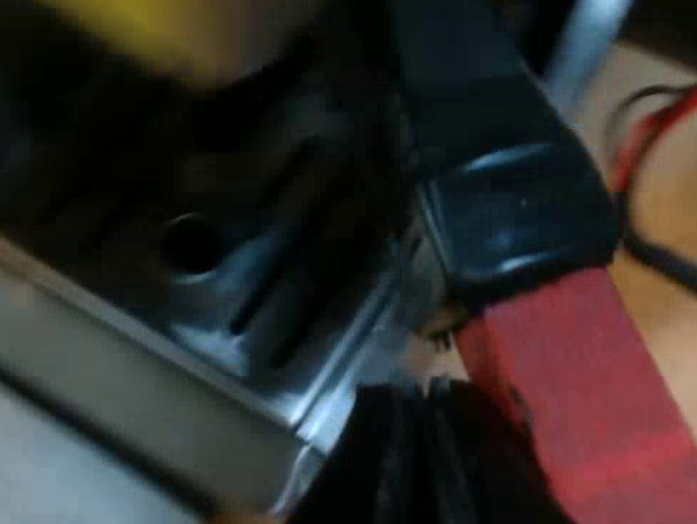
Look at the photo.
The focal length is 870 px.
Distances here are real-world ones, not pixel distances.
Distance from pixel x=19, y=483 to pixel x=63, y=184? From pixel x=63, y=184 to pixel x=19, y=483 it is 3.3in.
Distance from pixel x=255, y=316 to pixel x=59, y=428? From pixel x=59, y=428 to pixel x=255, y=316 it is 2.3in.
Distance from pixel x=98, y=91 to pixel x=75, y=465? From pixel x=75, y=465 to pixel x=98, y=91 it is 4.4in.
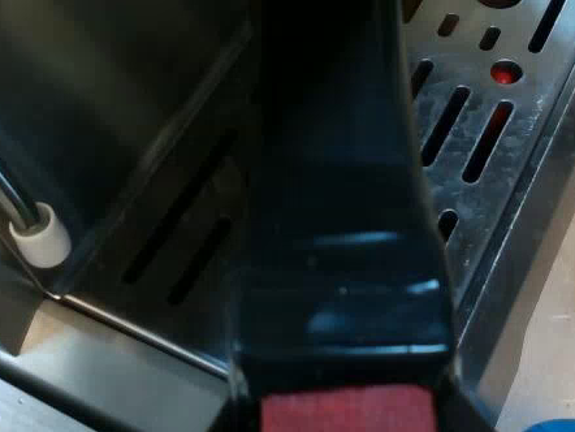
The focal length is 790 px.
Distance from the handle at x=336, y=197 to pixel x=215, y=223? From pixel x=215, y=223 to the handle at x=336, y=197 it is 6.1in.
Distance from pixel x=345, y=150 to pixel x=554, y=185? From pixel x=554, y=185 to pixel x=345, y=150 it is 6.9in.
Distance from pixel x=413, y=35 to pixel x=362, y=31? From pixel x=362, y=31 to pixel x=413, y=35 it is 7.3in.
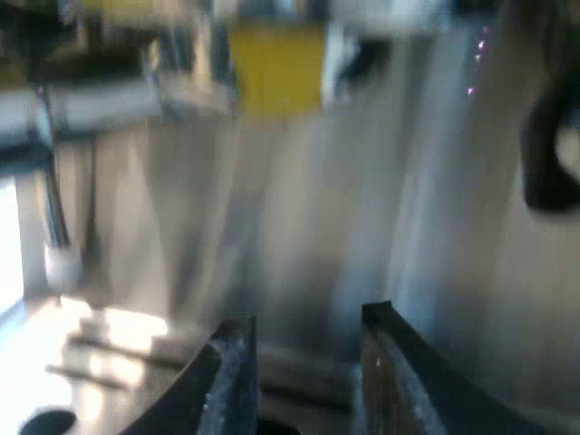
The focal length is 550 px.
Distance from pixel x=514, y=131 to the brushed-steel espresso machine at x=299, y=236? From the brushed-steel espresso machine at x=299, y=236 to pixel x=514, y=131 it is 3.1in.
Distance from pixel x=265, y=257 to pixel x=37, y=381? From pixel x=37, y=381 to pixel x=265, y=257 it is 3.7in.
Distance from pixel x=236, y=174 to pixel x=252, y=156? From pixel x=252, y=156 to pixel x=236, y=174 it is 0.4in.
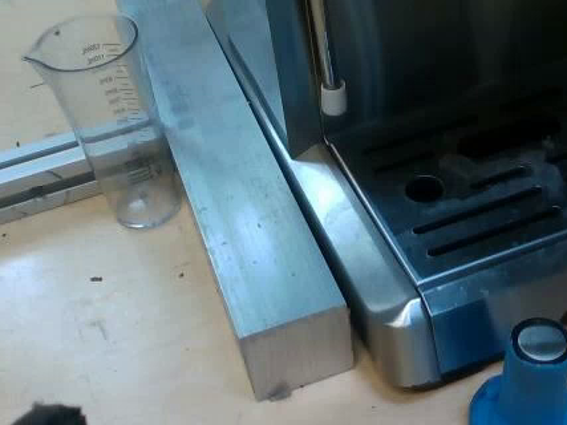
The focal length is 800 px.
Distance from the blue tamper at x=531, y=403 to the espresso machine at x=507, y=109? From the espresso machine at x=507, y=109 to the blue tamper at x=531, y=403 it is 6.8in.
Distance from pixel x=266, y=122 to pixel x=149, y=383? From pixel x=149, y=383 to pixel x=266, y=122 it is 6.2in.
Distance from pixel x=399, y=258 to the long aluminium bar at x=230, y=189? From the long aluminium bar at x=230, y=189 to pixel x=399, y=258 it is 4.1in.
